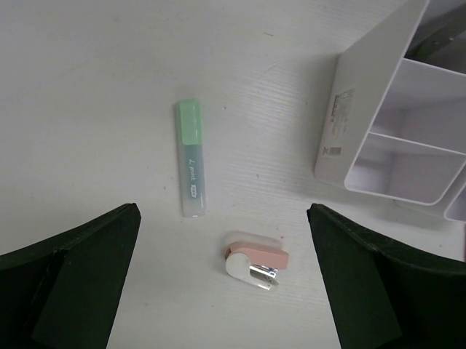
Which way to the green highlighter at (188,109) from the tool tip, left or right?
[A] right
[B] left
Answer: [B]
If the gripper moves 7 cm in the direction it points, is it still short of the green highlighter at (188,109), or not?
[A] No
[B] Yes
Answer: [B]
